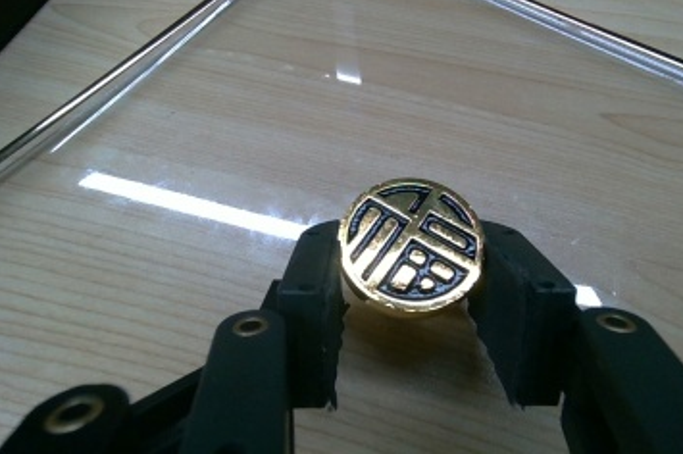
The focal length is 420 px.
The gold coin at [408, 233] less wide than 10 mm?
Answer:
no
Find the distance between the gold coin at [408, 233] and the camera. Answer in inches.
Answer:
3 in
